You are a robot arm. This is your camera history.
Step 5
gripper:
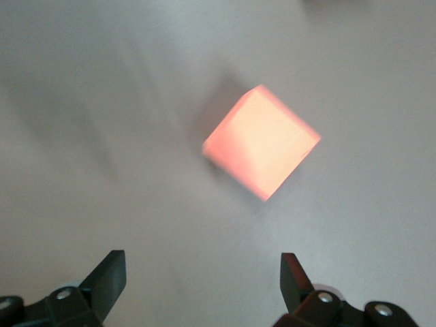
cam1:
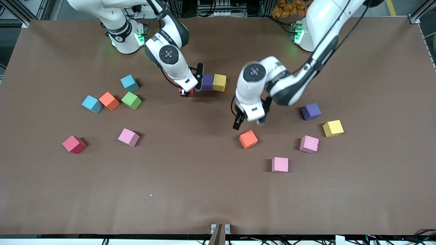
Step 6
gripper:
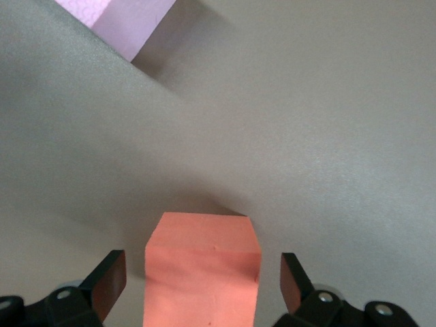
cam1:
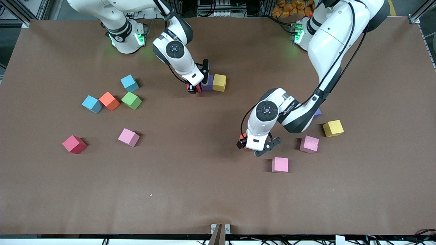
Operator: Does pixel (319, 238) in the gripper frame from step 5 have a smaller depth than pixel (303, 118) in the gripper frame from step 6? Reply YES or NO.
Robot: NO.
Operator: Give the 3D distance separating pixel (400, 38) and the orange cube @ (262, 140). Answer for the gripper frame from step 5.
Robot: ~17.6 centimeters.
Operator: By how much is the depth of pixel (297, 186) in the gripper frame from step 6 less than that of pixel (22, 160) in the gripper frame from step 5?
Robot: 4.6 centimeters.
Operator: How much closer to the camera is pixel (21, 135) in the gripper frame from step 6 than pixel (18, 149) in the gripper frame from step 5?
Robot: 5.5 centimeters.
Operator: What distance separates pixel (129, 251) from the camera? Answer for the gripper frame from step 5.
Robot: ~26.0 centimeters.
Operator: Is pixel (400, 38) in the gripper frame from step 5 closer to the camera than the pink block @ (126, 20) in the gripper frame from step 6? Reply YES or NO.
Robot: NO.
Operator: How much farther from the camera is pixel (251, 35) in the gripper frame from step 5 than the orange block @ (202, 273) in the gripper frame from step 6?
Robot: 9.7 centimeters.
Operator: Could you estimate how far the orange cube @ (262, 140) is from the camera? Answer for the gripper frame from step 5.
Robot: ~18.9 centimeters.
